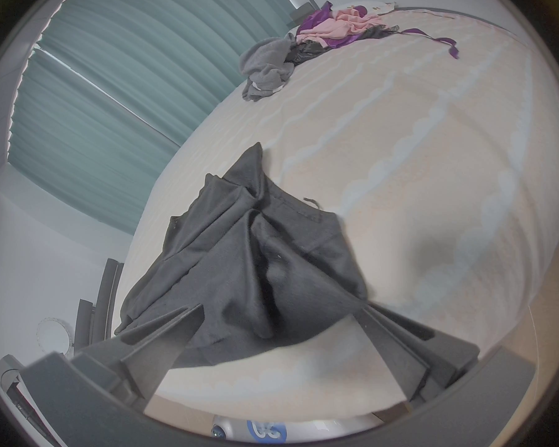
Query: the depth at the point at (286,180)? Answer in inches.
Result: 6.2 in
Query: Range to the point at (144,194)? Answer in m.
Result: 1.599 m
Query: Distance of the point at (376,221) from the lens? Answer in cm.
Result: 9.2 cm
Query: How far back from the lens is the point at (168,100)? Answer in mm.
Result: 1012 mm
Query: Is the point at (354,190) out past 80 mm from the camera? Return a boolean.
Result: true
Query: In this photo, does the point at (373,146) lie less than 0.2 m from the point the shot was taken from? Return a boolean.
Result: true
